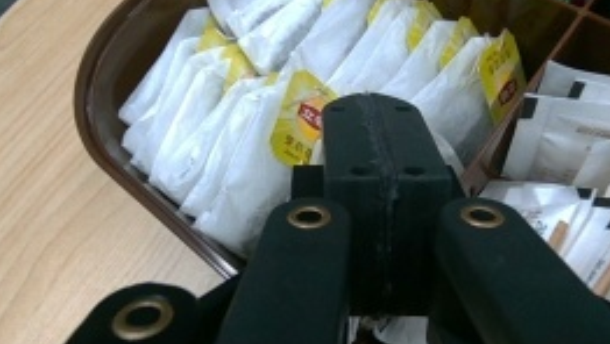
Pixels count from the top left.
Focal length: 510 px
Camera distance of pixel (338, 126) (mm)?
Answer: The camera is 114 mm from pixel (338, 126).
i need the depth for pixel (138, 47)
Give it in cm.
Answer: It's 18 cm away.
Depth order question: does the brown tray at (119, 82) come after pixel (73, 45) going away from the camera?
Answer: No
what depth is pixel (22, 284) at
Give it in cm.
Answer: Close to 22 cm.
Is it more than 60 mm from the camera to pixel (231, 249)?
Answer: Yes
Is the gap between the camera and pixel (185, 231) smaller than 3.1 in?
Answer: No
